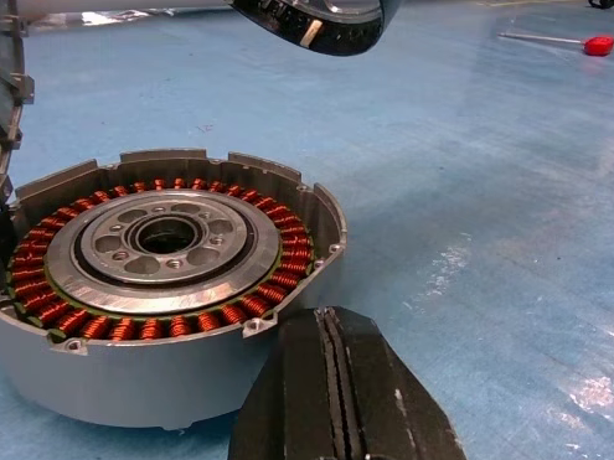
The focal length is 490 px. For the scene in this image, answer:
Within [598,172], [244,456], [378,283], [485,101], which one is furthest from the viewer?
[485,101]

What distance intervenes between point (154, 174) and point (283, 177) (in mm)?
45

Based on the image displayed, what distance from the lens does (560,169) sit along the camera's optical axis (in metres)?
0.289

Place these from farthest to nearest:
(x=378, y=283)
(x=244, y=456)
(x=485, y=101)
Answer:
1. (x=485, y=101)
2. (x=378, y=283)
3. (x=244, y=456)

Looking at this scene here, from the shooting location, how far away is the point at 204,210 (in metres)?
0.141

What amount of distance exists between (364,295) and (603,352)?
0.077 metres

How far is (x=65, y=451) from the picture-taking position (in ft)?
0.355

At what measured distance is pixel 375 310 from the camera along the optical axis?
16.3cm

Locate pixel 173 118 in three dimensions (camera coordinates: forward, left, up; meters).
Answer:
(0.326, 0.090, 0.075)

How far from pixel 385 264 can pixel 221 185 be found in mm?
69

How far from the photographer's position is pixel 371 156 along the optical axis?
0.283m

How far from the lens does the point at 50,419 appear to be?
116 mm

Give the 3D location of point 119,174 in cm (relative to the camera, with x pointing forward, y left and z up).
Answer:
(15.8, 6.2, 1.8)

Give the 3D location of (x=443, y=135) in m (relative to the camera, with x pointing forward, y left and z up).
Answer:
(0.323, -0.088, 0.060)

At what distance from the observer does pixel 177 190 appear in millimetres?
151

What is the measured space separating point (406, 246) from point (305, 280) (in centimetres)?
9.5

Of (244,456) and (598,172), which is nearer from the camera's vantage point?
(244,456)

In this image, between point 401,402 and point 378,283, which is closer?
point 401,402

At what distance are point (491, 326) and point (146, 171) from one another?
0.126 meters

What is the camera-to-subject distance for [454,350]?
150 mm

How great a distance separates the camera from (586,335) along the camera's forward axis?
0.162 metres
